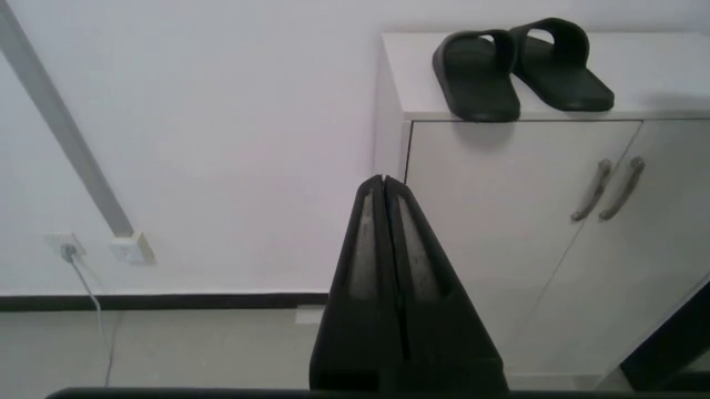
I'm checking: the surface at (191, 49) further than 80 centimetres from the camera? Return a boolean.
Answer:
False
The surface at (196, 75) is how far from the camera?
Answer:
~50 centimetres.
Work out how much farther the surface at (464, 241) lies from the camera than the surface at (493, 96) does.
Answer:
~10 centimetres.
